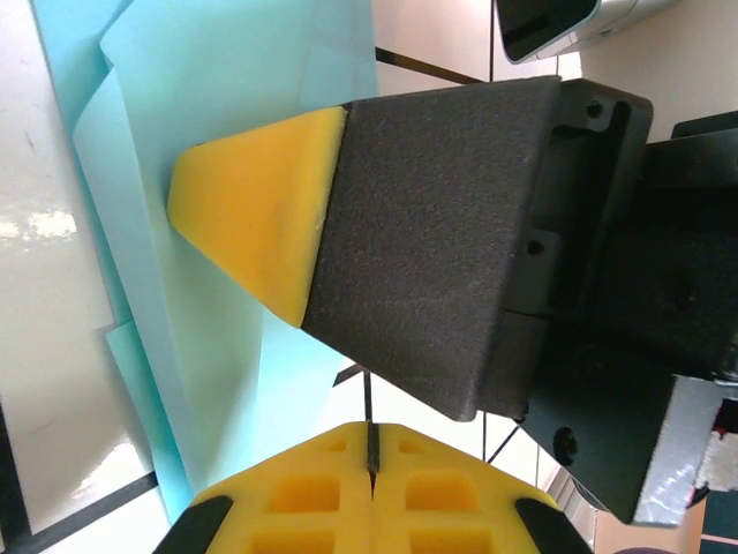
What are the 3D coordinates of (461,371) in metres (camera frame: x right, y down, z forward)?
(0.016, 0.015, 0.077)

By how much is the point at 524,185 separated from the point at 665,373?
0.035 meters

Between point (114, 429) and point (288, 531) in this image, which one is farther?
point (114, 429)

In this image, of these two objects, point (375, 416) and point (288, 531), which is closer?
point (288, 531)

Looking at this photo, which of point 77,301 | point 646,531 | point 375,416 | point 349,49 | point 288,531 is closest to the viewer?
point 288,531

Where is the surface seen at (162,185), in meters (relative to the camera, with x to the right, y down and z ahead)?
(-0.042, -0.019, 0.094)

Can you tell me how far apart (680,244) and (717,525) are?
0.625 metres

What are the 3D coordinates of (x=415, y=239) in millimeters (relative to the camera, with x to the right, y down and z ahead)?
(8, -6, 72)

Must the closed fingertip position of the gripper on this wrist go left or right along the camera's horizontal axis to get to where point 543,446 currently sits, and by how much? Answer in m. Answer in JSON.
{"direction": "right", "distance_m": 0.031}

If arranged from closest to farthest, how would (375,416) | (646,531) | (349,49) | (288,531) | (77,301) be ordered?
(288,531), (77,301), (349,49), (375,416), (646,531)

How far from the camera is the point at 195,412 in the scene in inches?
4.16

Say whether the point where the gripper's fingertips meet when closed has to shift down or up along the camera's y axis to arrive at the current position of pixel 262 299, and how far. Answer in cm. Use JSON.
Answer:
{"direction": "up", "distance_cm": 3.1}

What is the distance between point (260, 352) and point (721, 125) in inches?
4.25

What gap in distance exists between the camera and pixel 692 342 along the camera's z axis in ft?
0.212

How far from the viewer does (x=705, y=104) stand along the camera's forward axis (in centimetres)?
9.3

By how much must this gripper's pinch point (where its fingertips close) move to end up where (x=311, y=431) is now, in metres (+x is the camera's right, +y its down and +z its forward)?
(-0.018, 0.012, 0.044)

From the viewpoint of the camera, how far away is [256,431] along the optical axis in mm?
121

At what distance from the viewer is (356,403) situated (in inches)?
6.10

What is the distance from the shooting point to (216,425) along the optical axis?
0.111m

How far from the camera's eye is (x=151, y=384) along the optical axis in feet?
0.317

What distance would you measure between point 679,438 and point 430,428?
0.142 meters

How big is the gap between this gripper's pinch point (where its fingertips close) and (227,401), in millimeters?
41

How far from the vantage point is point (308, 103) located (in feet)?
0.404

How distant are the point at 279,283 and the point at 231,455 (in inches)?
2.55

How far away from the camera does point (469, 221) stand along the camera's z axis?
73mm

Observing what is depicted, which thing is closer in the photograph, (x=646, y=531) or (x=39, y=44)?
(x=39, y=44)
